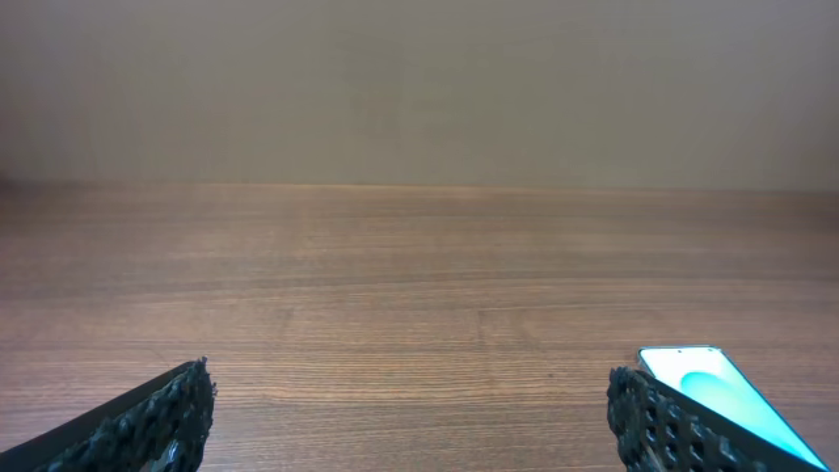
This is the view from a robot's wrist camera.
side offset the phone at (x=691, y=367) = Right: 20.9 cm
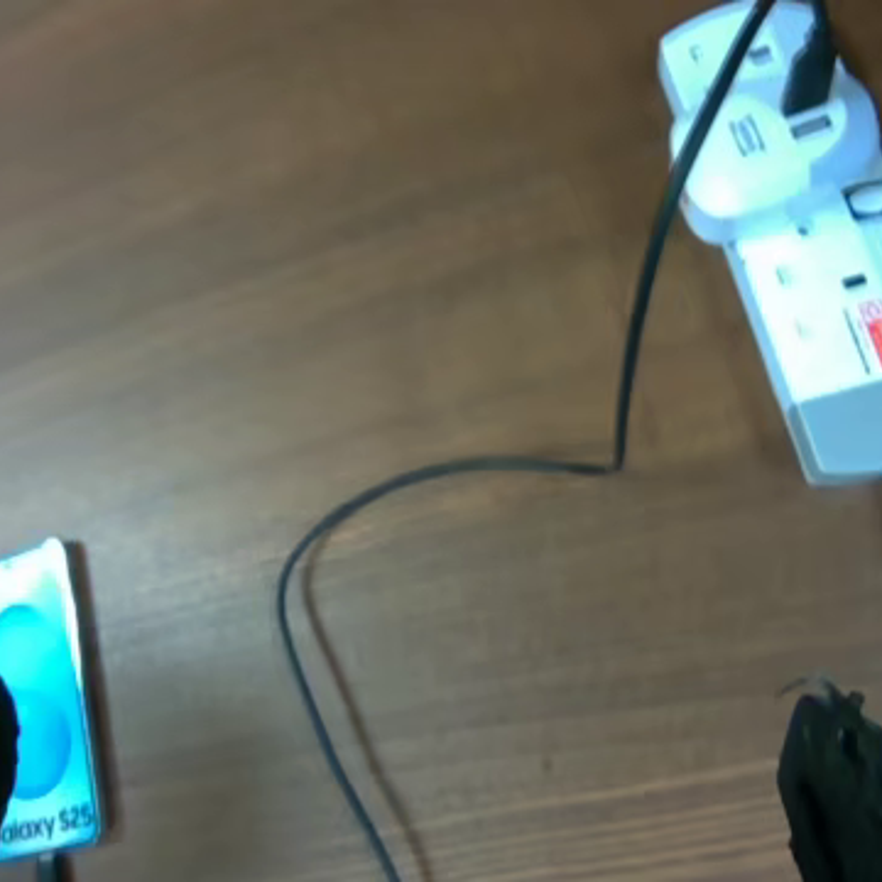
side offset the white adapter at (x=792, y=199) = Right: 14.6 cm
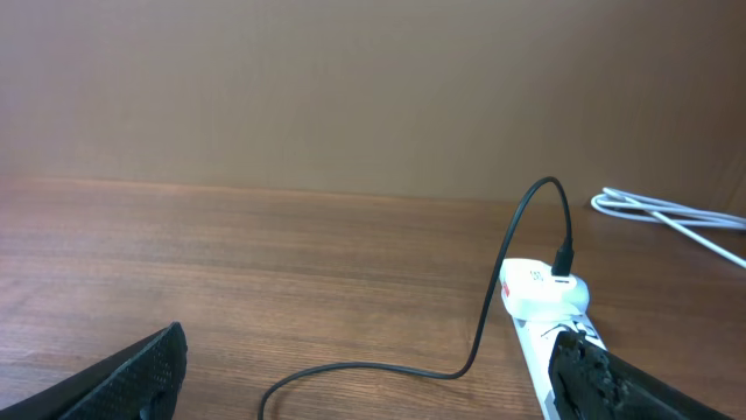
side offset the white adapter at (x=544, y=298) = Right: 15.1 cm
